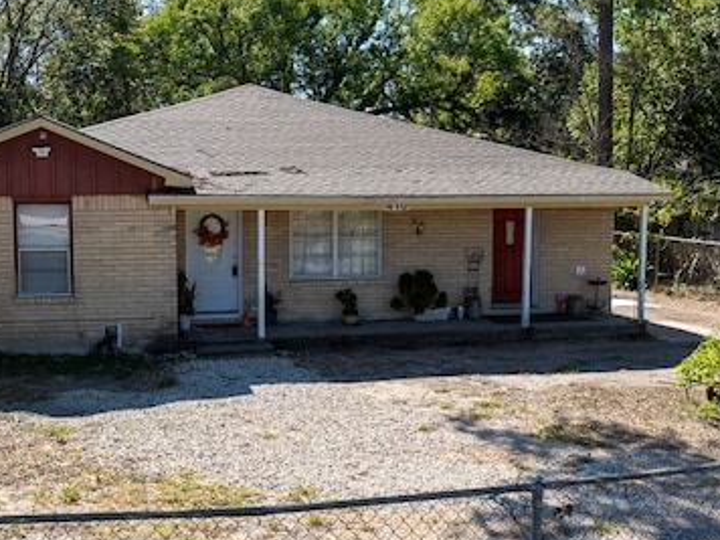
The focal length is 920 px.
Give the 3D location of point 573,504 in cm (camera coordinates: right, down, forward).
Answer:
(168, 186, 740)

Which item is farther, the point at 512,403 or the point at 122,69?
the point at 122,69

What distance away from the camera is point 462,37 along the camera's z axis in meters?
32.8

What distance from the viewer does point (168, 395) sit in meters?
10.9

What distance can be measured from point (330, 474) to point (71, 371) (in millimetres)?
5378

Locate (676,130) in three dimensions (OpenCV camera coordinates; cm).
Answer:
(978, -434, 2899)

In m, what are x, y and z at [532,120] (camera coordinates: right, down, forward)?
(6.35, -5.53, 34.18)

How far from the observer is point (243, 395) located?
11.0m

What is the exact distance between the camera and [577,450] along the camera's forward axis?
9046 mm

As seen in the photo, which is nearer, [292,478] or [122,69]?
[292,478]

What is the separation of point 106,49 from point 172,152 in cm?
1854

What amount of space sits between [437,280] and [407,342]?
6.31ft

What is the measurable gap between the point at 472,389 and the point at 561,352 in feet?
10.0

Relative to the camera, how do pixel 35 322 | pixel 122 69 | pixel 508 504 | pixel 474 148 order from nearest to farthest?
pixel 508 504
pixel 35 322
pixel 474 148
pixel 122 69

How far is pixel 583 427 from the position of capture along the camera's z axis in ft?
32.5

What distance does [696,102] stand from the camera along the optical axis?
28.6 meters

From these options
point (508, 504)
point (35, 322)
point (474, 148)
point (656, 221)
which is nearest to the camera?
point (508, 504)

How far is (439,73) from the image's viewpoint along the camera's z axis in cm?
3284

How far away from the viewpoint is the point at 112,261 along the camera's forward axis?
13.2m

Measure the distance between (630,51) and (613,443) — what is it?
2329 centimetres

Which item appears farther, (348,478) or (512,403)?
(512,403)

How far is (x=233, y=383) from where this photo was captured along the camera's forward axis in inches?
460

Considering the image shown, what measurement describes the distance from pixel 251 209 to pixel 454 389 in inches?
189
